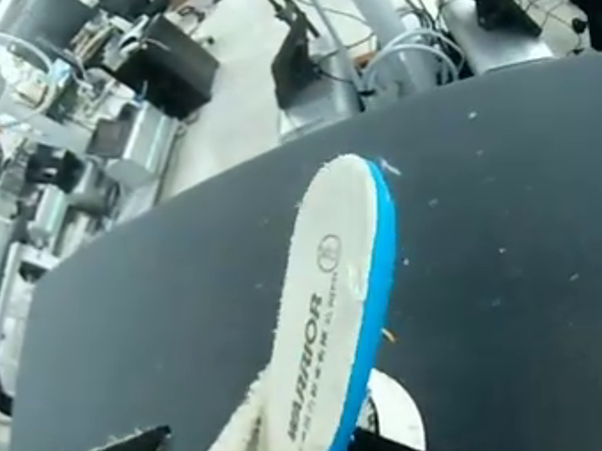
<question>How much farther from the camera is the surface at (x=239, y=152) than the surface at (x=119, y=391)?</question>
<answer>It's 137 centimeters farther away.</answer>
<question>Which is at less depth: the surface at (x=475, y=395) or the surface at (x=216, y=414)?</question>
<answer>Looks like the surface at (x=475, y=395).</answer>
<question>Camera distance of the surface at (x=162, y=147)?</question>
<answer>Around 194 centimeters.</answer>
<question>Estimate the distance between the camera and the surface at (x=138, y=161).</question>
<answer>The camera is 178 centimeters from the surface at (x=138, y=161).</answer>
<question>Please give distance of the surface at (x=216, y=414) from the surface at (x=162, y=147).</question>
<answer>195 centimeters</answer>
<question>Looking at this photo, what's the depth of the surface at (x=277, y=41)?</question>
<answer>Estimated at 198 centimeters.</answer>
